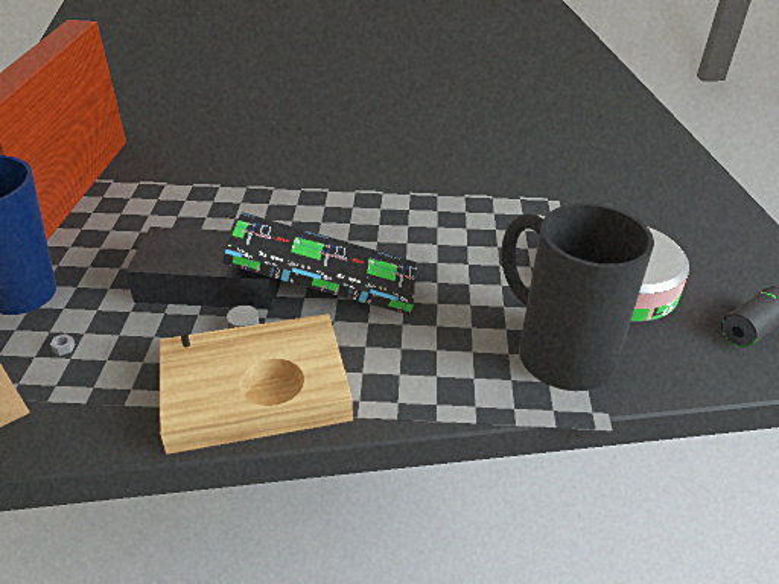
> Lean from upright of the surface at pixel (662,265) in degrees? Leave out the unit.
90
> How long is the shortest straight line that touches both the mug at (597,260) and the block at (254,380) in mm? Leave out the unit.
122
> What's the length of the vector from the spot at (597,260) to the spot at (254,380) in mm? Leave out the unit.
238
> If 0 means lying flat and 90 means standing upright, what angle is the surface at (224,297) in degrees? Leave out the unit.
90
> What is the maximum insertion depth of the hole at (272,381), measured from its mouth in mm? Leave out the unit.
18
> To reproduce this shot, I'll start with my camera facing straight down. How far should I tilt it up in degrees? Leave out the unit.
50
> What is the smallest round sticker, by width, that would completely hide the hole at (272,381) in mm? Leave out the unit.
40
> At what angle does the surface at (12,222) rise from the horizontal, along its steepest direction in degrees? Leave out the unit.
84
